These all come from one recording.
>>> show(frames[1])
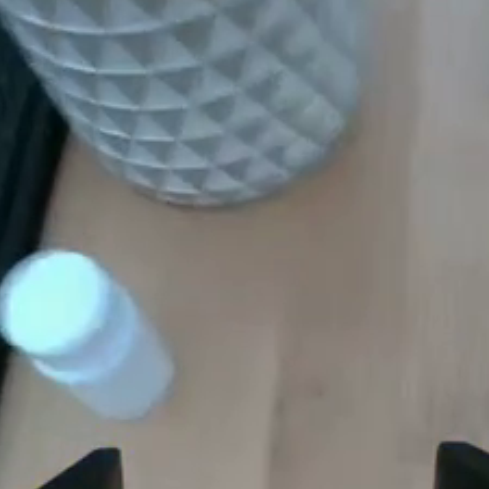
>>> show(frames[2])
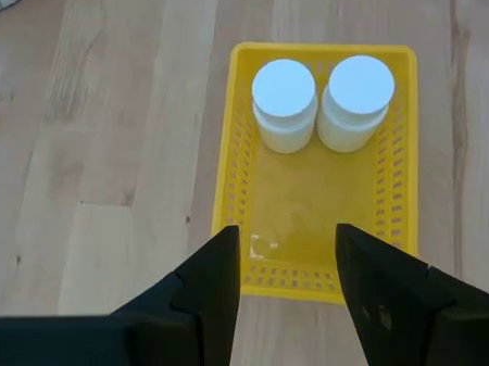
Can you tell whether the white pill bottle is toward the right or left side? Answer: right
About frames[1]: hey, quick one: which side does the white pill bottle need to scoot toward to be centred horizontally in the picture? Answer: right
